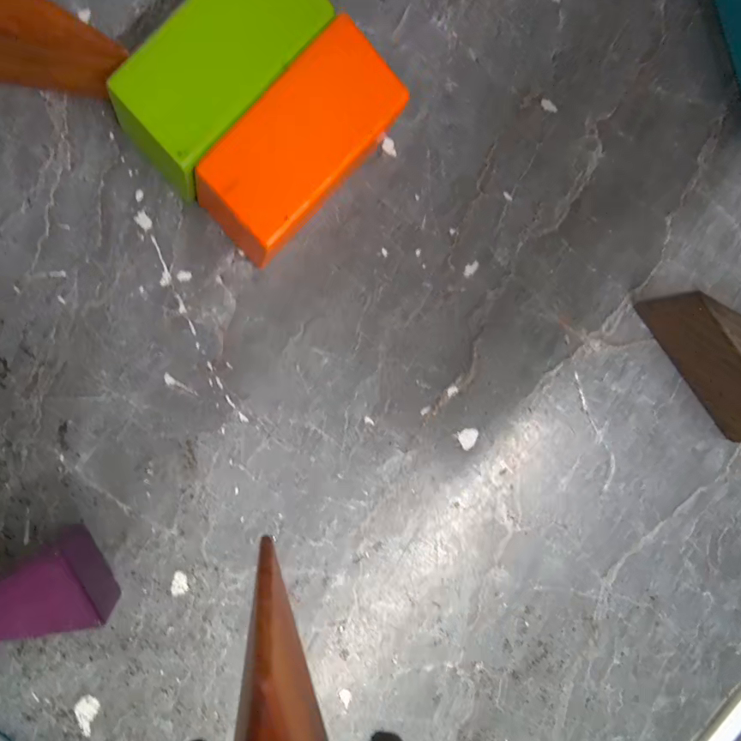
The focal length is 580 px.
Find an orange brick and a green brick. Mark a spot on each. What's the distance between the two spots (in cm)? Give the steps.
Orange brick: pixel (315, 123), depth ≈ 16.0 cm
Green brick: pixel (229, 40), depth ≈ 15.5 cm
Gap across the image ≈ 3.0 cm
Depth gap = 16.0 − 15.5 = 0.5 cm
Straight-line distance = √(gap across the image² + depth gap²) = √(3.0² + 0.5²) = 3.0 cm
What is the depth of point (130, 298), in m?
0.186
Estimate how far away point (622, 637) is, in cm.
21.9
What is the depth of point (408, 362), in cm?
19.9
